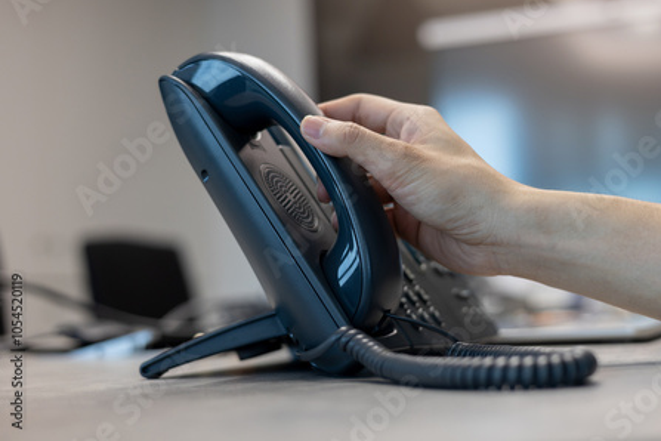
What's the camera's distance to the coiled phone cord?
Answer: about 621 mm
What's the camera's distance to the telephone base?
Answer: about 757 mm
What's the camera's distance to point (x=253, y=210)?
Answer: about 737 mm
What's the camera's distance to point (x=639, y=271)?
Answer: about 784 mm
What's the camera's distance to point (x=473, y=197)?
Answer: about 790 mm
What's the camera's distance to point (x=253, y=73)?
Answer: about 761 mm
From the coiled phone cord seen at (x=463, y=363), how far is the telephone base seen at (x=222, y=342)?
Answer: about 204 mm
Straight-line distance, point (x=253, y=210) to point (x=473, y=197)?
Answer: about 160 mm
